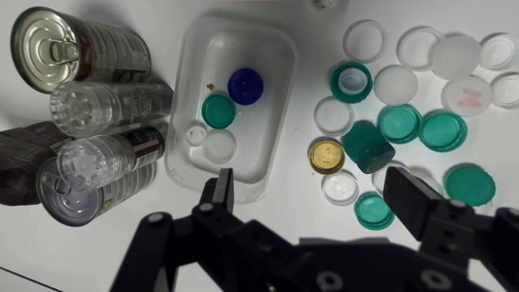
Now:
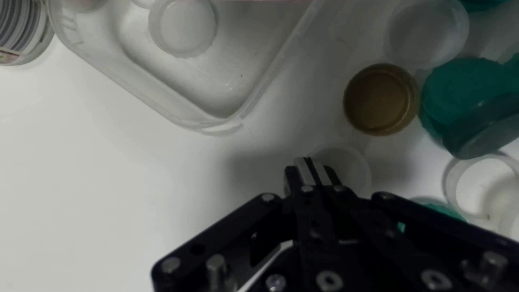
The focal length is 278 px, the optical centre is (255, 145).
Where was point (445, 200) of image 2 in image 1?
[375, 189]
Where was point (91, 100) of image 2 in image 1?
[186, 193]
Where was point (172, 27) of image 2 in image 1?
[214, 148]
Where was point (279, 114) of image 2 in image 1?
[281, 173]
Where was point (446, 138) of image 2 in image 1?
[359, 167]
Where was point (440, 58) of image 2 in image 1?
[347, 126]
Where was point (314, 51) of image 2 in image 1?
[287, 139]
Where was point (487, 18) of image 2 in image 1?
[363, 100]
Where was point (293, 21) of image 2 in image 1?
[271, 128]
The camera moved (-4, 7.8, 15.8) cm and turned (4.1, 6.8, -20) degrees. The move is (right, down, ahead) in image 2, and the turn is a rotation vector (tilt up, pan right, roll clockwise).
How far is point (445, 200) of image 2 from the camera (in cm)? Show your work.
In image 1: (375, 189)
Lens distortion: small
Corrected for the turn = (375, 189) rotated by (-4.1, -6.8, 20) degrees = (315, 239)
Disparity in x = 315 - 445 = -130 px
Pixels from centre = 315 - 255 = 60 px
Depth = (focal length * move right - pixels from centre * move ahead) / disparity = (278 * (-4) - 60 * 15.8) / (-130) = (-1112 - 948) / (-130) = -2060 / (-130) = 15.8 cm
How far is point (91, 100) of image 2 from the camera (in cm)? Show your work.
In image 1: (186, 193)
Lens distortion: small
Corrected for the turn = (186, 193) rotated by (-4.1, -6.8, 20) degrees = (133, 182)
Disparity in y = 182 - 100 = 82 px
Pixels from centre = 182 - 145 = 37 px
Depth = (focal length * move down - pixels from centre * move ahead) / disparity = (278 * 7.8 - 37 * 15.8) / 82 = (2168.4 - 584.6) / 82 = 1583.8 / 82 = 19.3 cm
